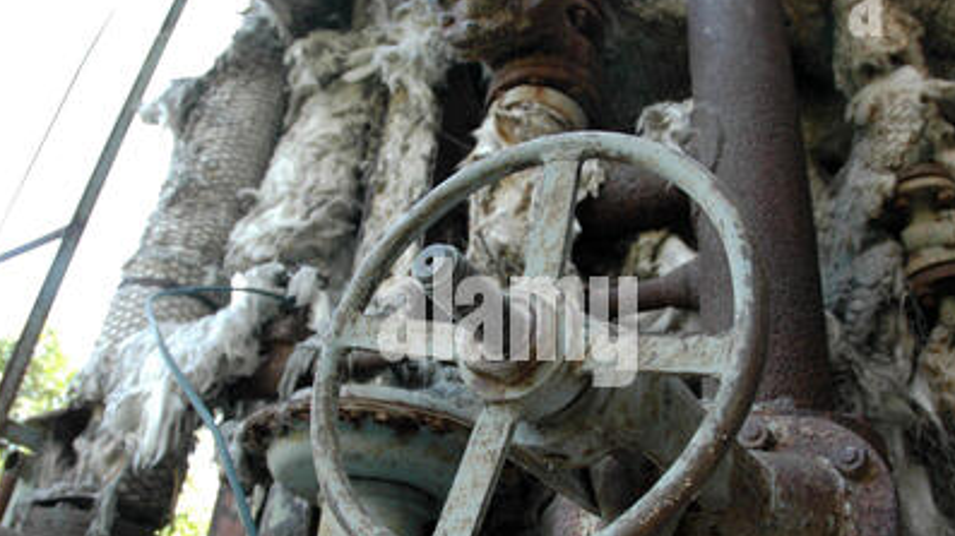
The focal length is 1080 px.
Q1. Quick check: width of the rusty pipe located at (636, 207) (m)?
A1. 0.074 meters

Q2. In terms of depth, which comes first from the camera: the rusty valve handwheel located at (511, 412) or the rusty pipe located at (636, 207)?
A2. the rusty valve handwheel

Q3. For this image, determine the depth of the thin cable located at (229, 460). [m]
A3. 1.060 meters

